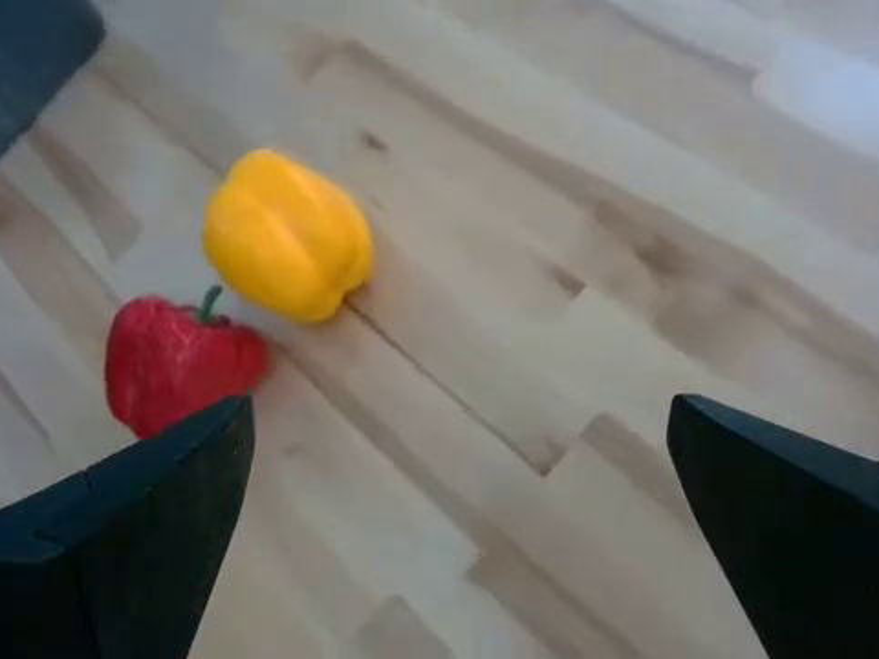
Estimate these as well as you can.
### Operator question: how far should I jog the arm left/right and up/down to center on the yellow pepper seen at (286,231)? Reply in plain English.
2.8 inches to the left and 0.1 inches up in the gripper's frame.

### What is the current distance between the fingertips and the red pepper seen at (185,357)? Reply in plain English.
Approximately 8.2 inches.

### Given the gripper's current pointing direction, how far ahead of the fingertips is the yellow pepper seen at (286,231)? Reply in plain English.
The yellow pepper seen at (286,231): 7.0 inches.

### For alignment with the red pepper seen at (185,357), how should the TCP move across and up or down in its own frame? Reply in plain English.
To line the gripper up with the red pepper seen at (185,357) in its own frame, it should move 4.8 inches to the left and 2.1 inches down.

